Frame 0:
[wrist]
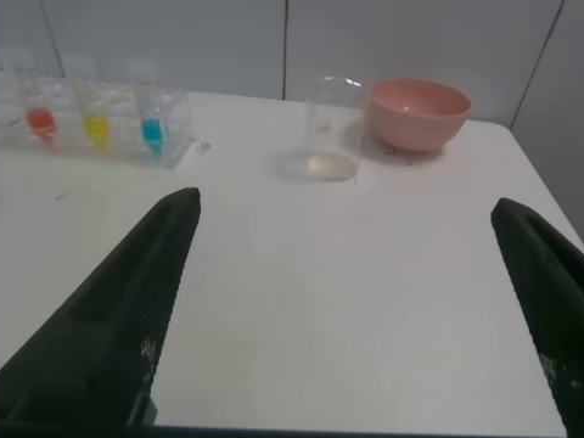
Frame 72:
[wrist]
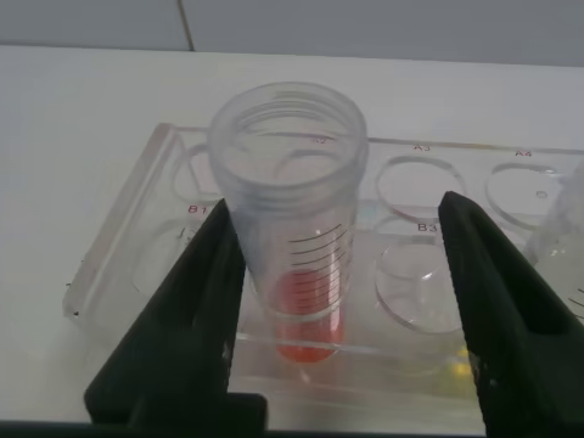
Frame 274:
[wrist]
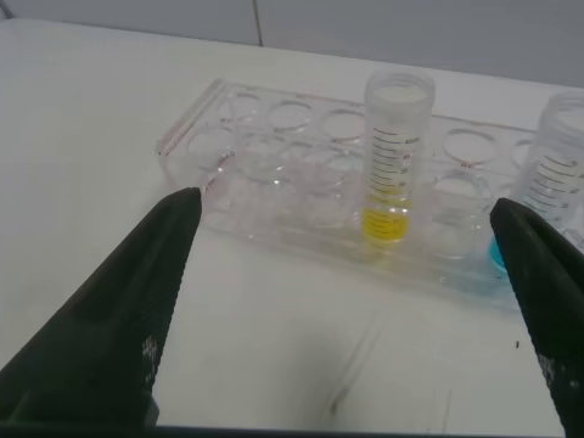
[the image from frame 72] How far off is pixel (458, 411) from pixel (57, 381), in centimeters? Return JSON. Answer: {"value_cm": 16.3}
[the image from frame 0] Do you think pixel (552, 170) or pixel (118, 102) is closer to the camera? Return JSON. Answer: {"value": "pixel (118, 102)"}
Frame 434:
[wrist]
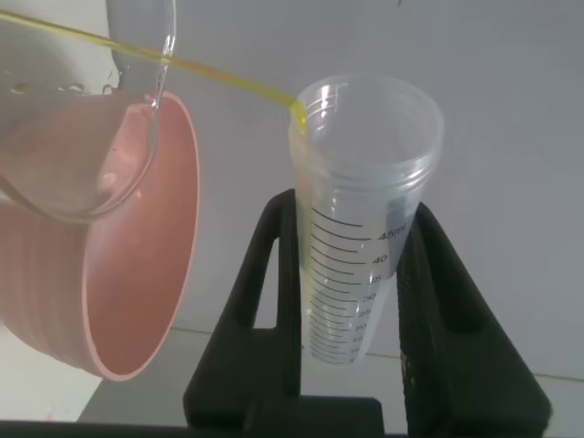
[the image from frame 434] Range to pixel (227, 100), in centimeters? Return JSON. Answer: {"value_cm": 29.5}
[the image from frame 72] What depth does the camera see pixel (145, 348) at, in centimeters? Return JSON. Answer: {"value_cm": 8.0}
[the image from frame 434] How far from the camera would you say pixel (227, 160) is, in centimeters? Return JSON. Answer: {"value_cm": 31.9}
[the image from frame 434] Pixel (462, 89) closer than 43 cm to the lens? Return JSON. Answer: {"value": true}
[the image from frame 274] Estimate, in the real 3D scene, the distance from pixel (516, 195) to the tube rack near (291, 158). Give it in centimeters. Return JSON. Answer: {"value_cm": 13.5}
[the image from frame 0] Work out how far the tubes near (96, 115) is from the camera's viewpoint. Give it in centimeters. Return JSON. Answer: {"value_cm": 48.7}
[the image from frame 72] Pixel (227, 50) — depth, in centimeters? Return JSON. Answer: {"value_cm": 32.4}
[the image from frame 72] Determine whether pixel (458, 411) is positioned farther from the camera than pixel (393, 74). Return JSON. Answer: {"value": false}
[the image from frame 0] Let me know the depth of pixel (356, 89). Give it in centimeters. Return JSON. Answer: {"value_cm": 66.3}
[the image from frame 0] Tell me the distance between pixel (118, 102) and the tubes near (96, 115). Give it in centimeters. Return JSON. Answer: {"value_cm": 3.2}
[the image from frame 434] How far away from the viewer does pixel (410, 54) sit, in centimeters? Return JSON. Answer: {"value_cm": 27.1}
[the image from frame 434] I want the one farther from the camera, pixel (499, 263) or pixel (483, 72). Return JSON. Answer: {"value": "pixel (499, 263)"}
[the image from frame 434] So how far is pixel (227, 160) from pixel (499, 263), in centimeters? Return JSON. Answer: {"value_cm": 25.5}
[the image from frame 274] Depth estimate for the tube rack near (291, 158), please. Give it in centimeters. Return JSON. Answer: {"value_cm": 26.0}
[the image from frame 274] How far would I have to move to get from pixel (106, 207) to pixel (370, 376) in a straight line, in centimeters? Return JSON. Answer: {"value_cm": 23.1}
